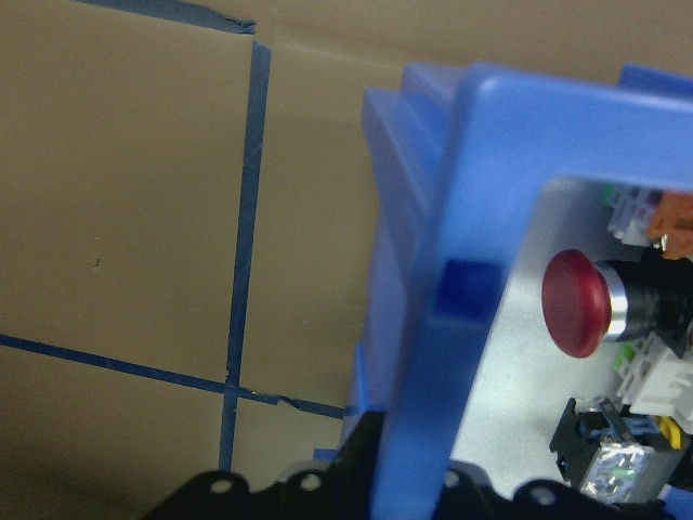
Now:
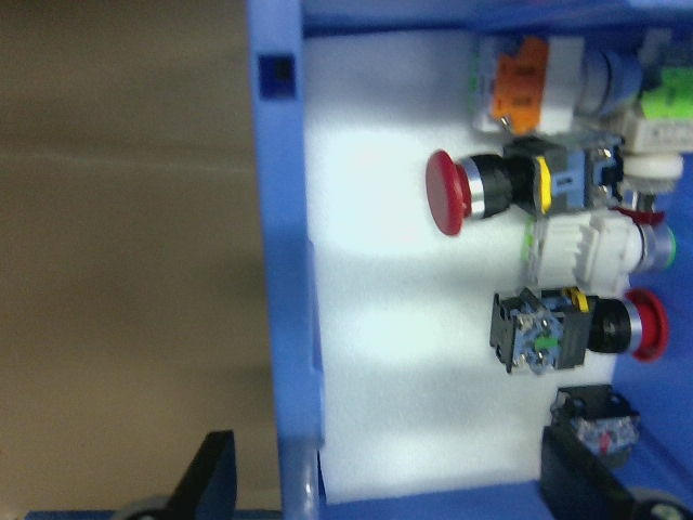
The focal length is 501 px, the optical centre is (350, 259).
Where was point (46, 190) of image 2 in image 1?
out of view
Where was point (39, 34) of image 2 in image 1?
out of view
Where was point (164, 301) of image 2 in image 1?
out of view
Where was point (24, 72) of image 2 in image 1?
out of view
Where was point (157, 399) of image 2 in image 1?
out of view
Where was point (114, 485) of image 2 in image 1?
out of view
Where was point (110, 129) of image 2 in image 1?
out of view
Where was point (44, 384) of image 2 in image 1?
out of view
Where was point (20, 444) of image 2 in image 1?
out of view
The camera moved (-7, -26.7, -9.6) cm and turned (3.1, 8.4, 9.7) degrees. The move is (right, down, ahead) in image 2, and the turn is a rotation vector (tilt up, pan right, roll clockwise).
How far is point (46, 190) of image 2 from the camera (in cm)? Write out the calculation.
Match in image 1: out of view, so can't triangulate
Depth by eye ≈ 24.4 cm
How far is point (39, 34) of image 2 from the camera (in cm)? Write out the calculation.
Match in image 1: out of view, so can't triangulate
Depth by eye ≈ 21.8 cm
